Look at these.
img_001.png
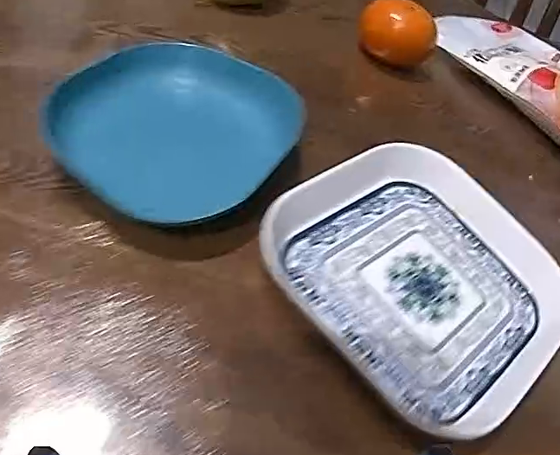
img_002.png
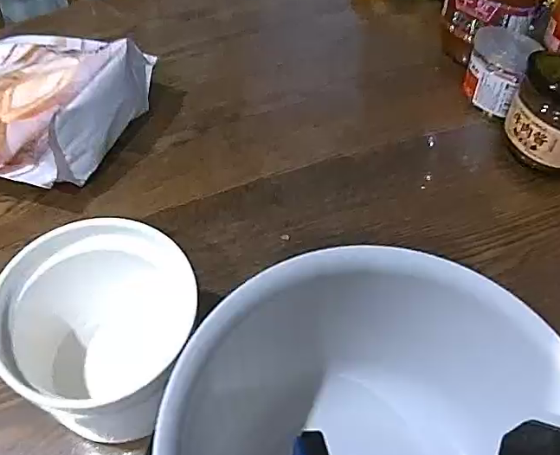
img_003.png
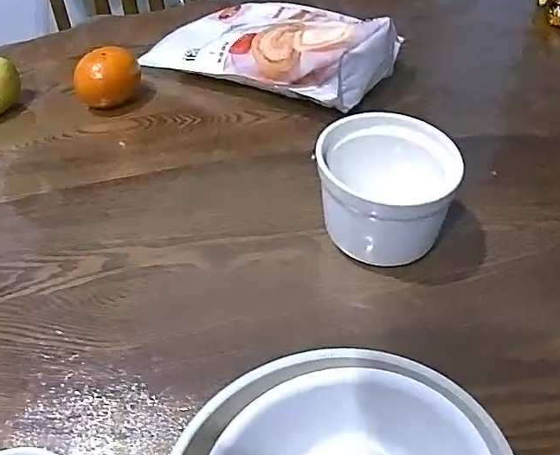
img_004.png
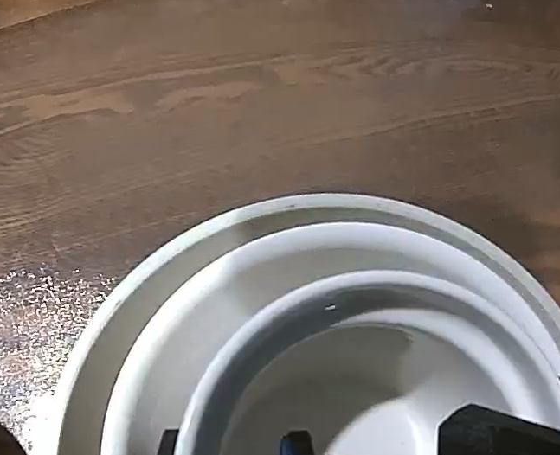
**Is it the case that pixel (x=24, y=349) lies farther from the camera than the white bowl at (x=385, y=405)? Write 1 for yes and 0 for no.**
1

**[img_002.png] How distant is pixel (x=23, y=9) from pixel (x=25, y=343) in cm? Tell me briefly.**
127.3 cm or so.

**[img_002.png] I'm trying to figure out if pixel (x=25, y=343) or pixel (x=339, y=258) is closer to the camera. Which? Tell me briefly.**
Going with pixel (x=339, y=258).

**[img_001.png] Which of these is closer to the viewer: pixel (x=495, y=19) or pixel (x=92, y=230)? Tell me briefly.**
Pixel (x=92, y=230), by the look of it.

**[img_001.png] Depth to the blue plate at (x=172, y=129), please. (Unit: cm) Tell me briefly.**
About 29.7 cm from the camera.

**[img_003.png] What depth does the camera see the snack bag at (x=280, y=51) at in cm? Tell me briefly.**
42.2 cm or so.

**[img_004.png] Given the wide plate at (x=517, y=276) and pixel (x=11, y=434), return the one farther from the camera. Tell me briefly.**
I think pixel (x=11, y=434).

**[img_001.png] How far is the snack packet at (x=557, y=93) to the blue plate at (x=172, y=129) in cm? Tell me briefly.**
Looks like 29.9 cm.

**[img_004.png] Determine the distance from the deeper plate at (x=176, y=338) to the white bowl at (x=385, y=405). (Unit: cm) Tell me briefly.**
Around 5.7 cm.

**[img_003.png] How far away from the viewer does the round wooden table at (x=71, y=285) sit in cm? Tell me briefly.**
Looks like 32.2 cm.

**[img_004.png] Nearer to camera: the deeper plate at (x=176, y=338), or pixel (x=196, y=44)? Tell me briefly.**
It's the deeper plate at (x=176, y=338).

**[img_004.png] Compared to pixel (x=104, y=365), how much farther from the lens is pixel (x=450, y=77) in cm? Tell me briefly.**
Roughly 13.8 cm.

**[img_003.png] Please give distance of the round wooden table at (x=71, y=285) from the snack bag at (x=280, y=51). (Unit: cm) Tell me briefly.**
They're about 24.7 cm apart.

